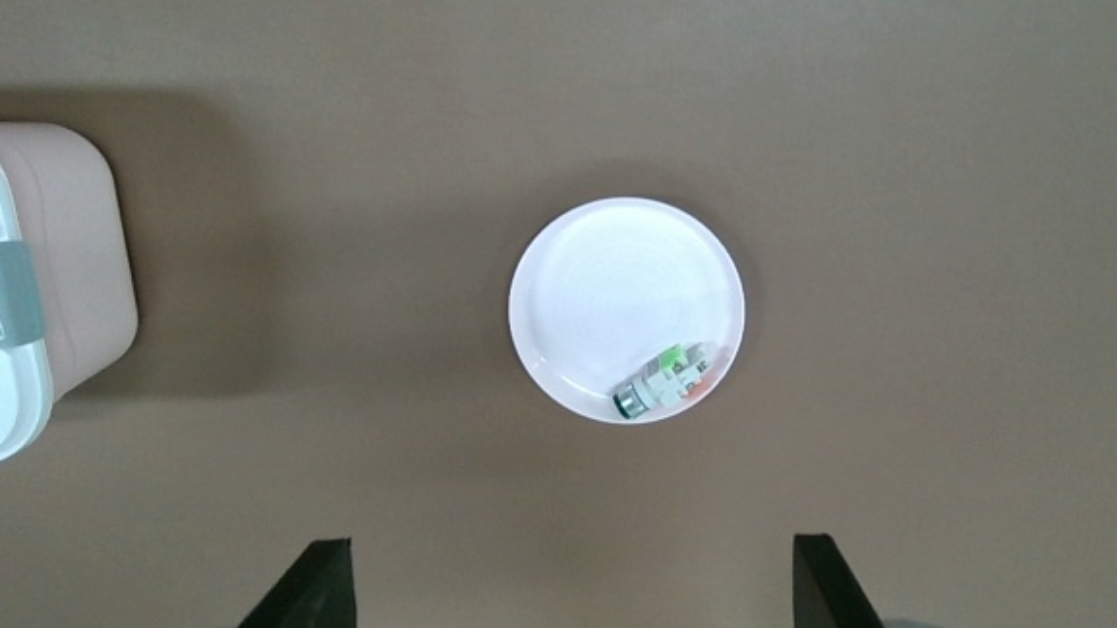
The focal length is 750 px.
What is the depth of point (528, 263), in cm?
58.2
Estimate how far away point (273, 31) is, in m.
0.56
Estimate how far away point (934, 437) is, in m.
0.62
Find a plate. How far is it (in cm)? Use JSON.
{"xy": [625, 281], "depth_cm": 59.2}
